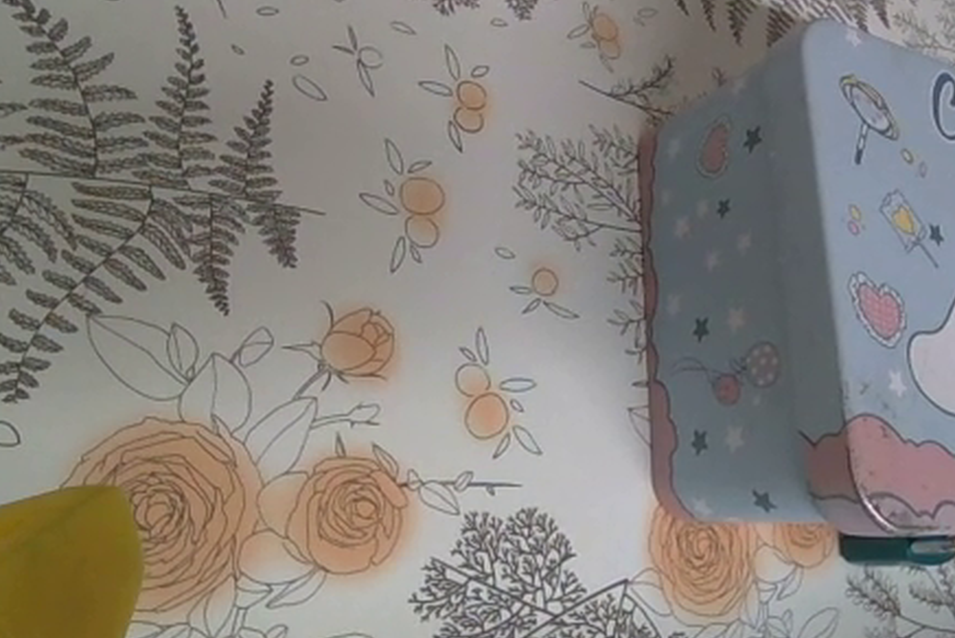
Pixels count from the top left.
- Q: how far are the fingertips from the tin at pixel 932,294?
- 15.3cm
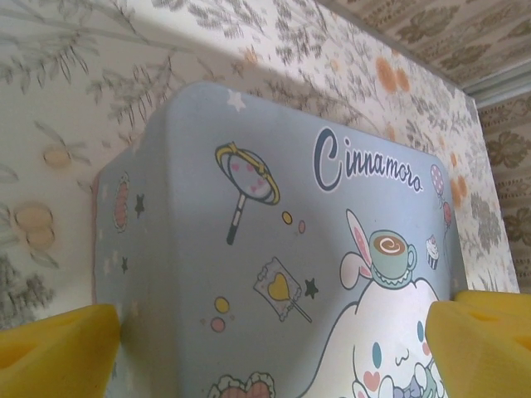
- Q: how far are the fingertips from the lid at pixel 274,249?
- 2.2cm
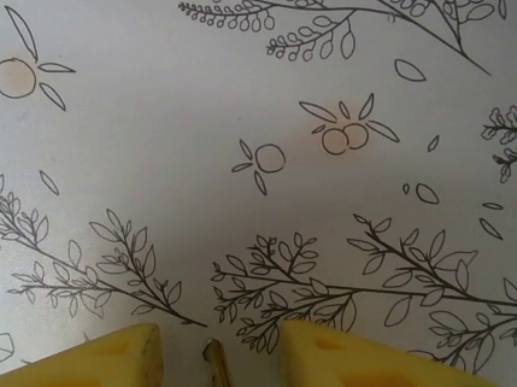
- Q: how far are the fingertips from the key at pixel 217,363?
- 0.4cm
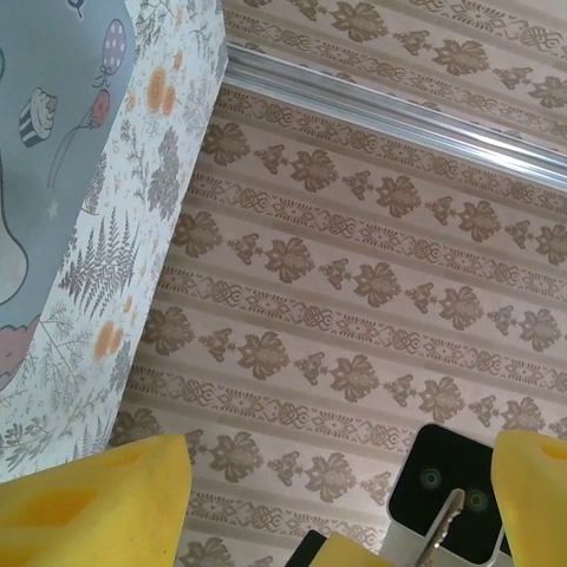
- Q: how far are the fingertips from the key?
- 9.7cm
